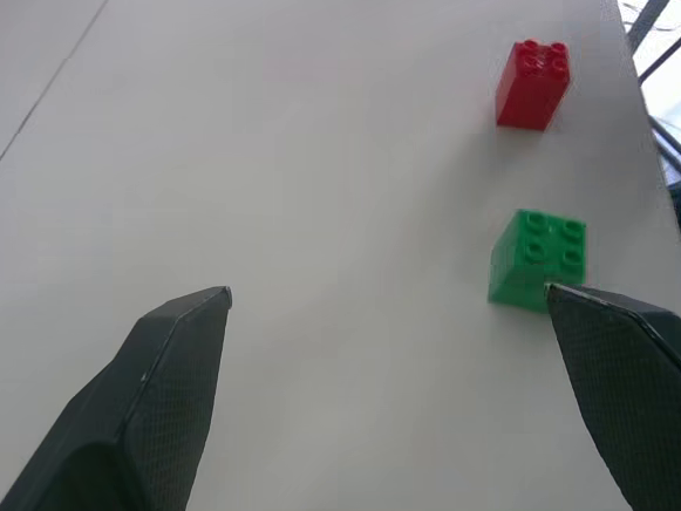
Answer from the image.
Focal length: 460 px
Q1. How far is the spot at pixel (468,318) from me, looking through this camera? Roughly is fine.
A1. 21 cm

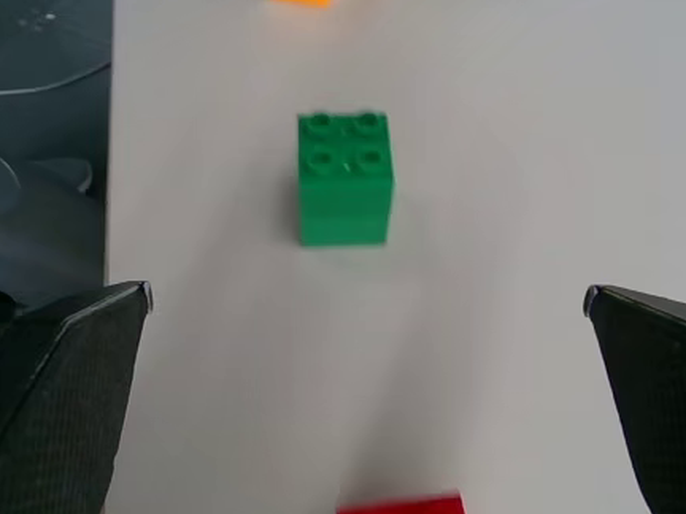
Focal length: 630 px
Q2. How far is the spot at pixel (348,203) from me, looking through this camera? Roughly is fine.
A2. 20 cm

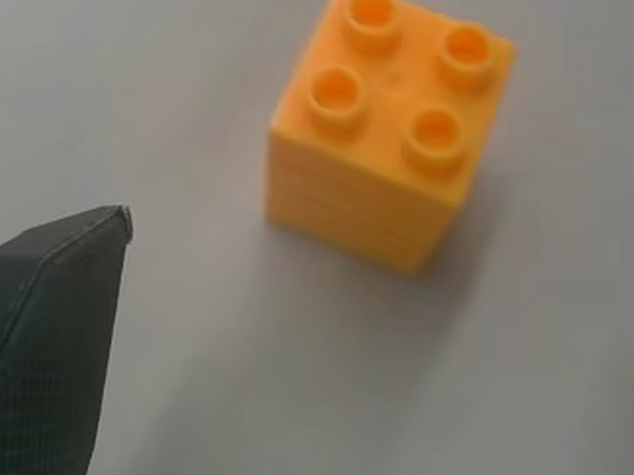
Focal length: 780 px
Q3. How far is the spot at pixel (372,208) from me, looking through this camera? Roughly is fine.
A3. 12 cm

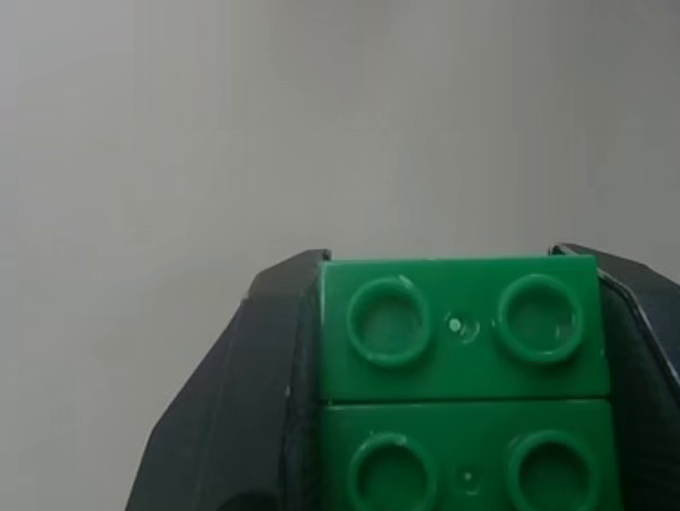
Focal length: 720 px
Q4. How far is the spot at pixel (448,293) from me, looking through this camera? Roughly is fine.
A4. 8 cm

